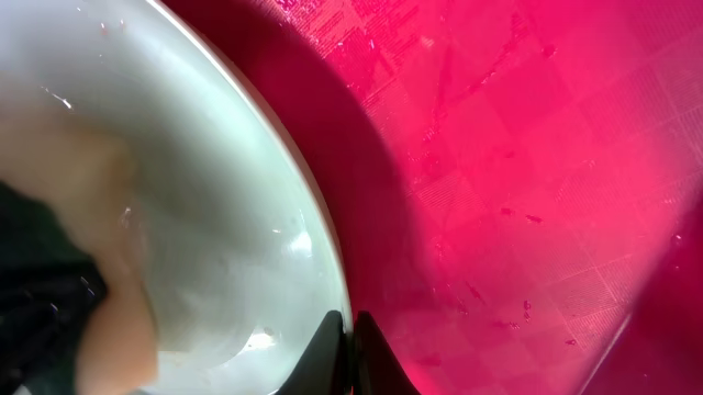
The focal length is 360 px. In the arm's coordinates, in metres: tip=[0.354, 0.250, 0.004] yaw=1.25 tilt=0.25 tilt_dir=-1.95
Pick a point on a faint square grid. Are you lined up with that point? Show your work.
Faint square grid: at (527, 165)
Where the gripper would land: (356, 302)
Gap right in the picture: about 0.037 m
Gap up in the picture: about 0.045 m
Picture right, in the arm's axes = (cos(yaw), sin(yaw)) = (cos(1.25), sin(1.25)) = (0.315, 0.949)
Picture up, in the arm's axes = (-sin(yaw), cos(yaw)) = (-0.949, 0.315)
Move = gap right * picture right + gap up * picture up = 0.037 * (0.315, 0.949) + 0.045 * (-0.949, 0.315) = (-0.031, 0.049) m
Goal = tip + move = (0.354, 0.250) + (-0.031, 0.049) = (0.323, 0.299) m
Distance to move = sqrt((-0.031)^2 + 0.049^2) = 0.058 m
Lined up (within 0.02 m)? 0.058 >= 0.02, so no
